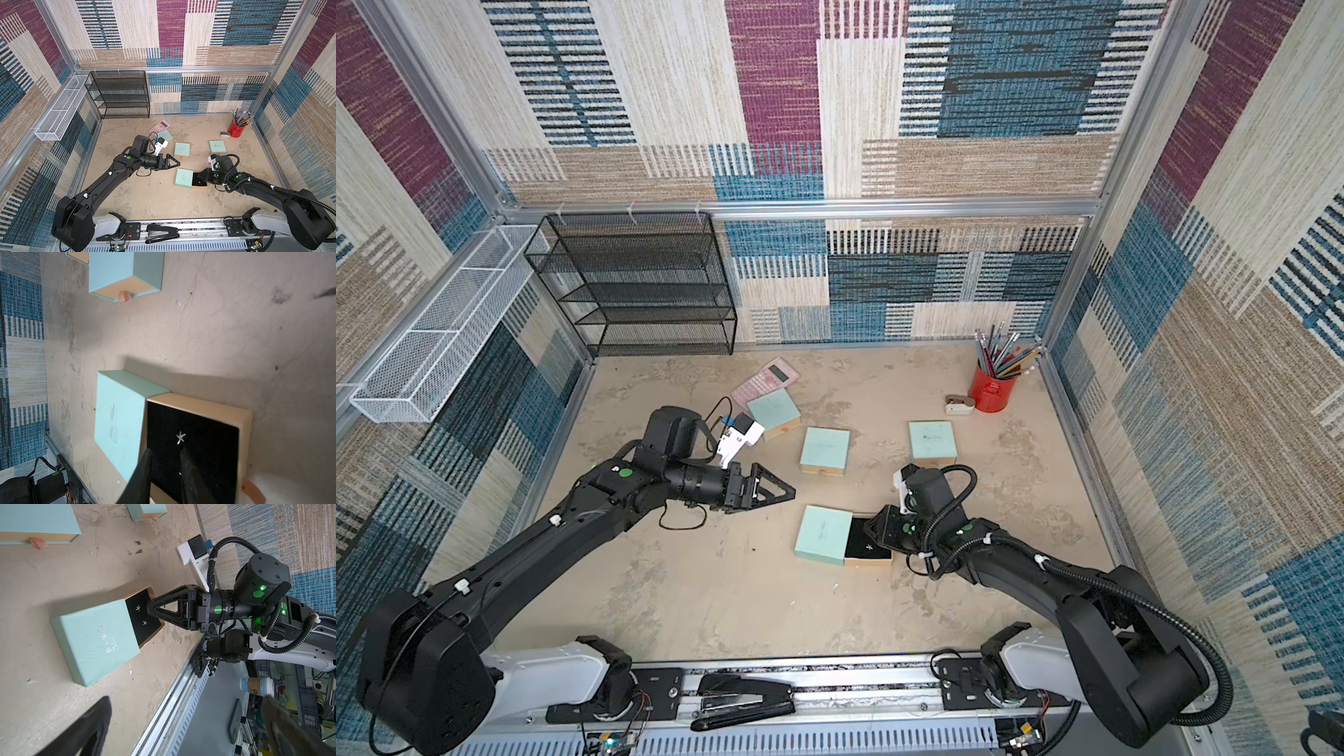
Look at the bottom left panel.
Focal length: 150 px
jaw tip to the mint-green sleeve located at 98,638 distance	6.5 inches
